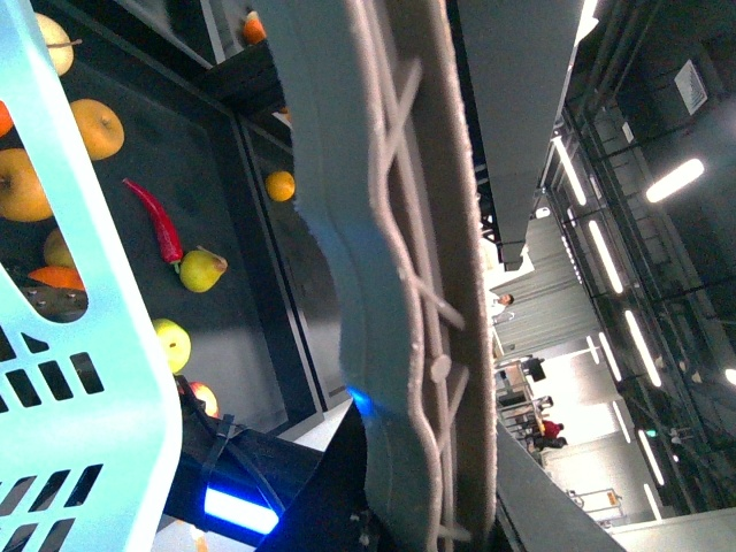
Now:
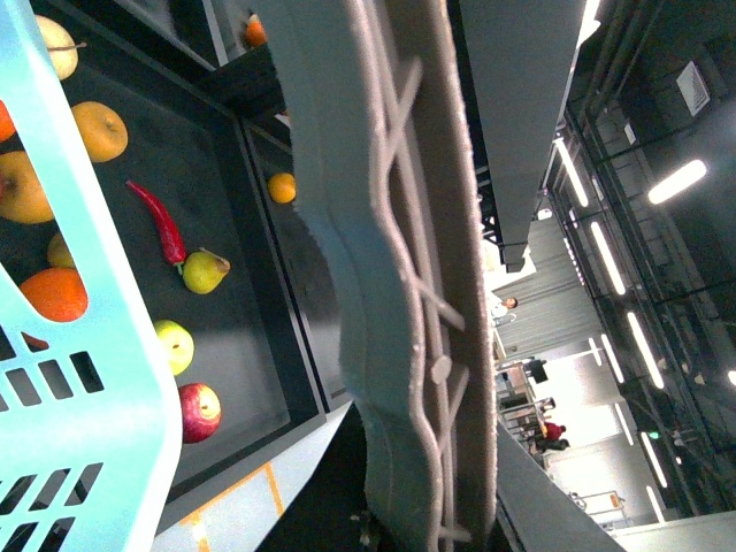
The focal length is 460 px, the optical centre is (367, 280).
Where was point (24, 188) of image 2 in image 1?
[20, 185]
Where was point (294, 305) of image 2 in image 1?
[292, 303]
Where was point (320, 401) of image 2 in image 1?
[318, 400]
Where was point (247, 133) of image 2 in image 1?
[245, 131]
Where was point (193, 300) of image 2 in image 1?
[190, 299]
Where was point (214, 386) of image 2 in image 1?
[211, 385]
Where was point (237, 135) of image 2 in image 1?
[234, 133]
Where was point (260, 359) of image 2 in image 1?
[258, 357]
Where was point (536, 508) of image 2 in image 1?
on the gripper
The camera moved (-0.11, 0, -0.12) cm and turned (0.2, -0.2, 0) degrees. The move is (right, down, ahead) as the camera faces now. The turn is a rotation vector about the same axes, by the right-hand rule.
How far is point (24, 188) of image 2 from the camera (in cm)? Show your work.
In image 1: (20, 185)
Lens distortion: small
With the camera's turn undone = (20, 185) rotated by (-0.2, 0.2, 0) degrees = (23, 187)
Shift in x = 23 - 24 = -1 px, too small to triangulate
Estimated depth ~ 48.7 cm
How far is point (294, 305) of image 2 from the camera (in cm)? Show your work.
In image 1: (292, 303)
Lens distortion: small
With the camera's turn undone = (292, 303) rotated by (-0.2, 0.2, 0) degrees = (294, 305)
Shift in x = 294 - 294 = 0 px, too small to triangulate
Estimated depth ~ 99.9 cm
